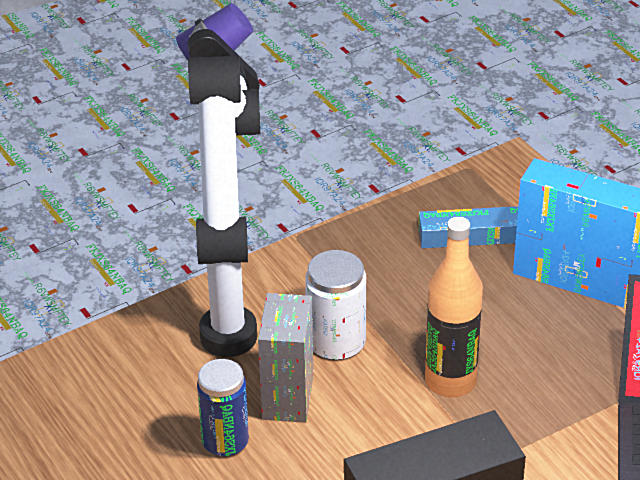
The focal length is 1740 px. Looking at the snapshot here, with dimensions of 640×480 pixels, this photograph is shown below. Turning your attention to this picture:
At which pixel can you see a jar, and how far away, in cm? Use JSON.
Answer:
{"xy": [222, 407], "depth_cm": 238.4}

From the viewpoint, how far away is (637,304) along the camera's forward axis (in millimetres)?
2488

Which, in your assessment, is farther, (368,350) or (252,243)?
(252,243)

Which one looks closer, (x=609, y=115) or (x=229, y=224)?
(x=229, y=224)

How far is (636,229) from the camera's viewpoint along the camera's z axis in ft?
8.414

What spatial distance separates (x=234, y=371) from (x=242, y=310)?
0.678 feet

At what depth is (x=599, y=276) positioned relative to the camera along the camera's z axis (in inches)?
104.50

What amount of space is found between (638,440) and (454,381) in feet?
0.895

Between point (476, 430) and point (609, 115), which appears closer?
point (476, 430)

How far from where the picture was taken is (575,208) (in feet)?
8.507

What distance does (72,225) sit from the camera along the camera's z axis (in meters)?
4.201

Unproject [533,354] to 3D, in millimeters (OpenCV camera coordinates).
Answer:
(318, 171, 2599)

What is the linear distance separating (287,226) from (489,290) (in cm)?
152.5

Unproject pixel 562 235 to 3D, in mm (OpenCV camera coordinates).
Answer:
(367, -7, 2637)

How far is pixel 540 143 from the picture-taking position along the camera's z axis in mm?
4415

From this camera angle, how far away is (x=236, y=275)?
252.5 cm

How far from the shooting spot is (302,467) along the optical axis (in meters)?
2.439

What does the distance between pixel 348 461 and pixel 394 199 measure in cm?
63.4

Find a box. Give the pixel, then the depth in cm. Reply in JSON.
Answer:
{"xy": [286, 357], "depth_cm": 241.8}
